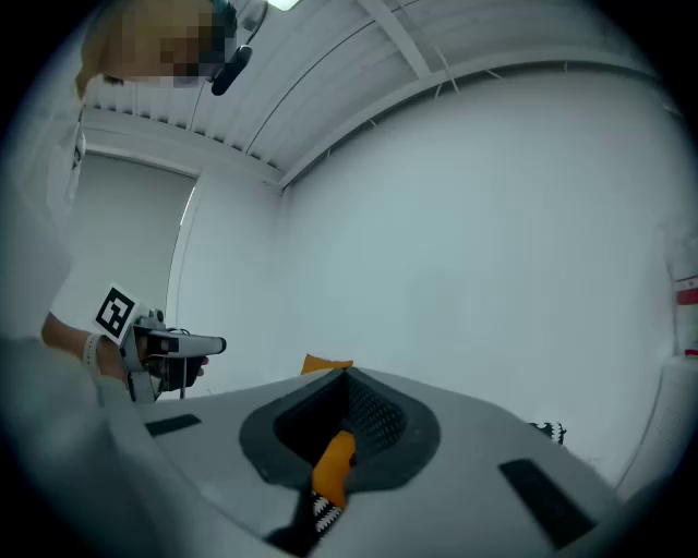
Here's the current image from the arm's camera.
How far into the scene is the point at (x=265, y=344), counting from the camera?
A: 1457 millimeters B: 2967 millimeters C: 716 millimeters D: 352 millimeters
A: 1457 millimeters
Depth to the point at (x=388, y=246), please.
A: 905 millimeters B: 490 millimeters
A: 905 millimeters
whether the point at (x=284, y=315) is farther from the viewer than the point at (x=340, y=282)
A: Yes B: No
A: Yes
